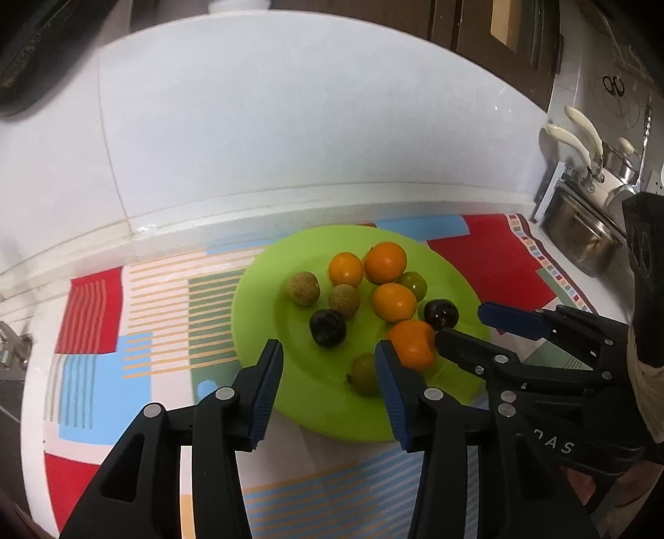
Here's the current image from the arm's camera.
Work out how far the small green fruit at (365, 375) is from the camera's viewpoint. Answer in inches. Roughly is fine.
6 inches, roughly.
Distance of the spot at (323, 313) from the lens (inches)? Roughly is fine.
The depth is 7 inches.
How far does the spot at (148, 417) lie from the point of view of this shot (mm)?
It's roughly 60 millimeters from the lens.
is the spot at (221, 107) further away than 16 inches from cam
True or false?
False.
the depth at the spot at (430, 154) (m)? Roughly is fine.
0.28 meters or so.
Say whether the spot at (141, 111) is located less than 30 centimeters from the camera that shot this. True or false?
True.
